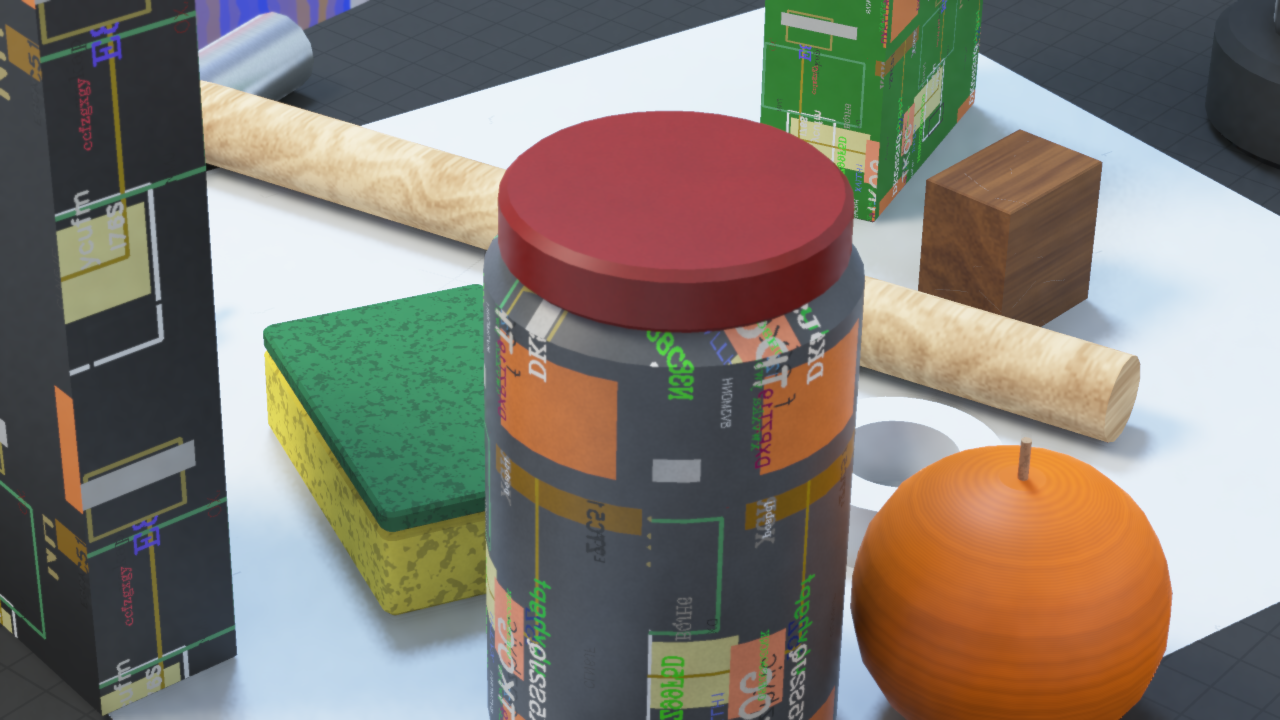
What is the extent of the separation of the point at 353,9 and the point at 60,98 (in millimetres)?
432

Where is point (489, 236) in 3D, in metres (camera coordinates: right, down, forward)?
(-0.045, -0.037, 0.891)

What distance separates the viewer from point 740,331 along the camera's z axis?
0.617 m

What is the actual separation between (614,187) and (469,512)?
13.1 centimetres

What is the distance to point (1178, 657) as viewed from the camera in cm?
73.8

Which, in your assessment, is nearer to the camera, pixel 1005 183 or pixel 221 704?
pixel 221 704

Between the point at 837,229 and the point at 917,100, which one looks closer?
the point at 837,229

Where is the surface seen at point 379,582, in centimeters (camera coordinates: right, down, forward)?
(-6.5, 5.5, 74.4)

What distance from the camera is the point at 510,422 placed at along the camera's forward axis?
642mm

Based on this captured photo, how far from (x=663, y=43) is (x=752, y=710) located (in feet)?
1.359

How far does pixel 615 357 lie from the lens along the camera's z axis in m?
0.615

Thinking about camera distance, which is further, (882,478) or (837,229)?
(882,478)

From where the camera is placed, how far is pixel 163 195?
657 millimetres

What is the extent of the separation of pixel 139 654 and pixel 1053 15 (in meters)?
0.480

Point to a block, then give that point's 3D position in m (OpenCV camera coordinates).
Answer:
[1012,229], at (0.104, -0.037, 0.840)

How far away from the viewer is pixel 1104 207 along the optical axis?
938 millimetres

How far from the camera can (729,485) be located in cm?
63.0

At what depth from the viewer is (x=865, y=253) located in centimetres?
91.0
